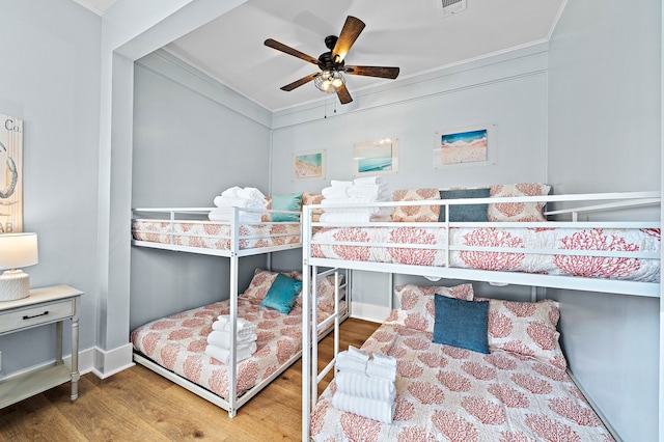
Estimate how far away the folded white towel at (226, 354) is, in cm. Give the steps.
Endpoints: (205, 352), (256, 350)
Real size: about 37.5 cm
Size in the image = sqrt((256 - 205)^2 + (352 - 350)^2) = 51 px
Focal length: about 260 px
Distance from the camera = focal length * real size / size in the image = 260 * 37.5 / 51 = 191.2 cm
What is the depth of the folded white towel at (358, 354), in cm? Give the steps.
Endpoints: (348, 349), (369, 358)
Real size: about 12.8 cm
Size in the image = sqrt((369 - 348)^2 + (358 - 349)^2) = 23 px
Distance from the camera = focal length * real size / size in the image = 260 * 12.8 / 23 = 144.7 cm
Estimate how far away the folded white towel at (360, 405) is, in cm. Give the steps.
Endpoints: (331, 401), (394, 413)
Real size: about 31.7 cm
Size in the image = sqrt((394 - 331)^2 + (413 - 401)^2) = 64 px
Distance from the camera = focal length * real size / size in the image = 260 * 31.7 / 64 = 128.8 cm
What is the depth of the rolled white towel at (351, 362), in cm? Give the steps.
Endpoints: (335, 360), (367, 363)
Real size: about 17.0 cm
Size in the image = sqrt((367 - 335)^2 + (363 - 360)^2) = 32 px
Distance from the camera = focal length * real size / size in the image = 260 * 17.0 / 32 = 138.1 cm
